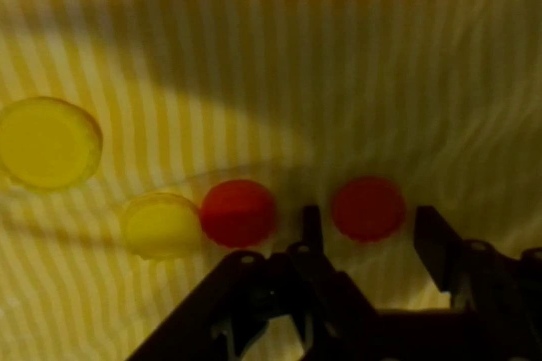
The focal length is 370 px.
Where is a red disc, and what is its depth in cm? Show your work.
Pixel: (369, 209)
Opposite edges: (335, 225), (400, 193)
Size in the image = √((400 − 335)² + (225 − 193)²) = 72 px
Real size ≈ 3.0 cm
Depth = focal length × real size / size in the image = 370 × 3.0 / 72 = 15.4 cm
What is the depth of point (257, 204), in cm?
14.8
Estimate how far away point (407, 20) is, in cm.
13.0
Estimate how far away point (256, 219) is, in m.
0.15
